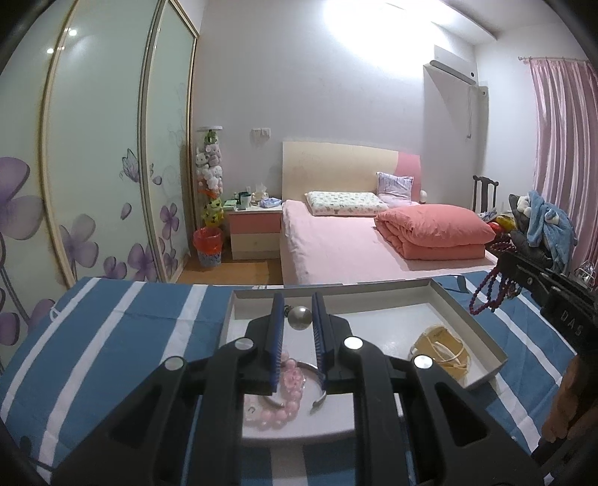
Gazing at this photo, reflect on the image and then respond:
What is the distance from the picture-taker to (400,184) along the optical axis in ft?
6.797

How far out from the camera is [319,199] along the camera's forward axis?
6.094 feet

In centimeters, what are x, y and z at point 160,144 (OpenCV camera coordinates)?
(-97.8, -71.0, 130.3)

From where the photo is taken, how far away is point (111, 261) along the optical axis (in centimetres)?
85.9

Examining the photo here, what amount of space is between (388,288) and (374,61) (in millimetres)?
2493

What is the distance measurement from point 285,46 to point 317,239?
1.916 meters

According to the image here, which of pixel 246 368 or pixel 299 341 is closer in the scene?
pixel 246 368

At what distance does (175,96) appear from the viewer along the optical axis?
1373mm

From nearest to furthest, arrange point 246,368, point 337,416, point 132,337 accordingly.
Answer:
point 246,368, point 337,416, point 132,337

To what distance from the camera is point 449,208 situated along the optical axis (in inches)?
49.13

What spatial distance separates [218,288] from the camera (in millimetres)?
368

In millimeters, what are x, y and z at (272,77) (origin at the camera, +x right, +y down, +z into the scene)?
(-245, -1564, 1729)

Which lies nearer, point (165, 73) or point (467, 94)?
point (165, 73)

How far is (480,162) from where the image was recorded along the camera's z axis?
87.16 inches

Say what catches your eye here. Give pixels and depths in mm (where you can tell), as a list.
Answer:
- silver bangle (317, 381)
- shallow white tray (471, 318)
- pink bed (336, 247): 1277 mm
- striped cloth (112, 329): 237 mm
- nightstand (254, 232): 1921 mm
- pink bead bracelet (287, 404)

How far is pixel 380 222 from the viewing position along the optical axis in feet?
4.980

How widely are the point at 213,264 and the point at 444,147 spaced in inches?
110.16

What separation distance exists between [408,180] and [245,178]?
1.631 meters
